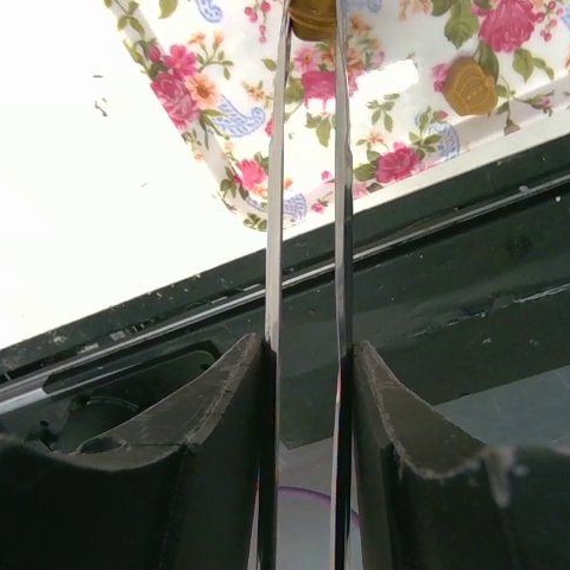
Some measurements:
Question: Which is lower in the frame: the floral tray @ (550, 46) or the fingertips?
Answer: the fingertips

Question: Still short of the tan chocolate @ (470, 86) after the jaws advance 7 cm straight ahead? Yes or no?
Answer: yes

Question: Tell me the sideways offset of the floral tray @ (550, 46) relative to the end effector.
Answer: 11 cm to the right

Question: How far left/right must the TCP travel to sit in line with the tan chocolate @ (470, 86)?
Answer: 7 cm to the right

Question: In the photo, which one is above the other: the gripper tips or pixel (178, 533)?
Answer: the gripper tips

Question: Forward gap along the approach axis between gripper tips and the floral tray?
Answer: 17 cm

